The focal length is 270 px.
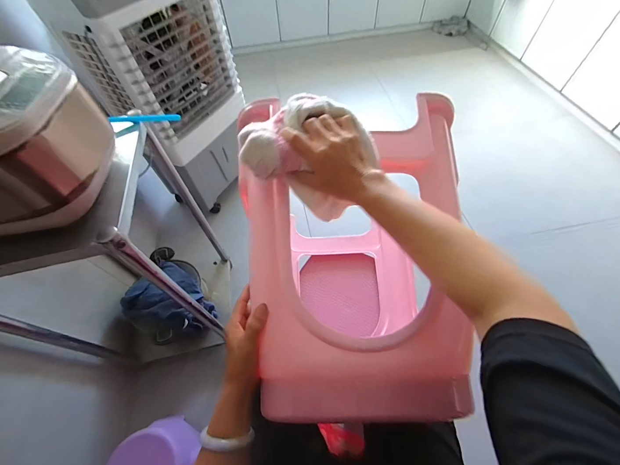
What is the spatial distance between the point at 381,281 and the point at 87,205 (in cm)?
65.8

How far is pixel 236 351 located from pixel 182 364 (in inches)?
43.63

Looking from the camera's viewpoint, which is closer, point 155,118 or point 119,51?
point 155,118

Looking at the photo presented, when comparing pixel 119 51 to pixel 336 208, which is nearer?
pixel 336 208

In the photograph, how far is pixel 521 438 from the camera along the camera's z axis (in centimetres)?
19.7

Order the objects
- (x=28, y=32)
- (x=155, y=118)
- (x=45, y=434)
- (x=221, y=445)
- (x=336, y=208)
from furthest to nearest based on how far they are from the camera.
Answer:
(x=28, y=32)
(x=45, y=434)
(x=155, y=118)
(x=336, y=208)
(x=221, y=445)

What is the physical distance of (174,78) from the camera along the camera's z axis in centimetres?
105.3

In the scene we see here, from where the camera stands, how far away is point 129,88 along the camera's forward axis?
3.041ft

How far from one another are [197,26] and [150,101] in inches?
14.10

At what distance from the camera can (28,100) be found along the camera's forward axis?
0.371 m

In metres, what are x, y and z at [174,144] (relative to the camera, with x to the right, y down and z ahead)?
(-0.567, -0.369, 1.139)

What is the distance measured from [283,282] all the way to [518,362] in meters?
0.256

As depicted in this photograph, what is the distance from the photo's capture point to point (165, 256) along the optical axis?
3.633 ft

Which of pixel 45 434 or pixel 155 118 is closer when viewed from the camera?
pixel 155 118

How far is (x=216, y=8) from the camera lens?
107.8 cm

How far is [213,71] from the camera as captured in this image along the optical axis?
3.903ft

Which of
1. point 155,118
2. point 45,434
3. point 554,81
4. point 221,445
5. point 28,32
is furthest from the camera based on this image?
point 554,81

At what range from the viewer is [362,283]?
28.67 inches

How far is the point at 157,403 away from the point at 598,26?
324.5 cm

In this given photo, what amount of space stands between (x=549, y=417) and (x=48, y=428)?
1.146m

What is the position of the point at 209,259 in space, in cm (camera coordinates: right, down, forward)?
(-47.6, 12.6, 129.0)

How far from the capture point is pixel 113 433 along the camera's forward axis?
3.347 ft

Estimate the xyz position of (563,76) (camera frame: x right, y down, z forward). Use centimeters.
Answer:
(181.9, -111.8, 195.4)
